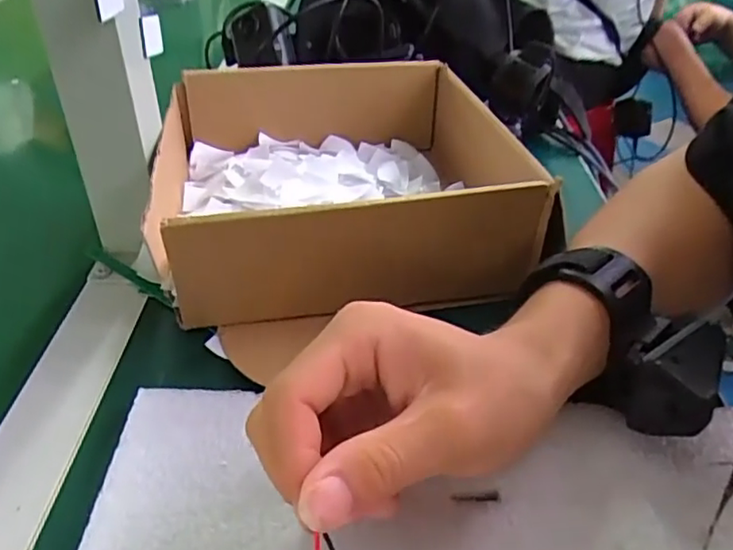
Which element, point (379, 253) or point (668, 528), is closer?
point (668, 528)

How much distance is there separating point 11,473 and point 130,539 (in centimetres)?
7.2

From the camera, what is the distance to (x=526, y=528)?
23.8cm

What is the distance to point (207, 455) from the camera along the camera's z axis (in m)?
0.257

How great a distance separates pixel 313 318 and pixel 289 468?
0.156 metres

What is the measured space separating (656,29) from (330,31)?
3.537ft

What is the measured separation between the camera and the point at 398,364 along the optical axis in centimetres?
20.5

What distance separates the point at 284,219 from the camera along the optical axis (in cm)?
28.9

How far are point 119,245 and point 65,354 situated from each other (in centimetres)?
8.9

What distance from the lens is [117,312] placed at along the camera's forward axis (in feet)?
1.122

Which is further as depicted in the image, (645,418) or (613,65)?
(613,65)

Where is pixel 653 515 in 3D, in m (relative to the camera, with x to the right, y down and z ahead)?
(0.113, 0.094, 0.245)

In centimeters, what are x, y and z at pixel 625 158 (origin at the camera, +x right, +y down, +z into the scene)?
(57.6, -25.9, 138.9)

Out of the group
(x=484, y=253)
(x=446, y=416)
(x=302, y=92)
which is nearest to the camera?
(x=446, y=416)

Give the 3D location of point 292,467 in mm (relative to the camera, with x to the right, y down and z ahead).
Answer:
(-23, 59, 187)

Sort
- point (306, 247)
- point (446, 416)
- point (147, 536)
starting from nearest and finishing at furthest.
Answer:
point (446, 416)
point (147, 536)
point (306, 247)

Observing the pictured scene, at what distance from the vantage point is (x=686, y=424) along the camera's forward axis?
9.86 inches

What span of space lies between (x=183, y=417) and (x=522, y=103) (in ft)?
1.152

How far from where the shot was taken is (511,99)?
18.96 inches

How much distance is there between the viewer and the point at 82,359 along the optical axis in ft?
1.018

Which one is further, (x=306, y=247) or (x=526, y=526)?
(x=306, y=247)

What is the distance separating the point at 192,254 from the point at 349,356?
0.410 ft

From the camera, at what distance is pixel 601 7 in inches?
49.55
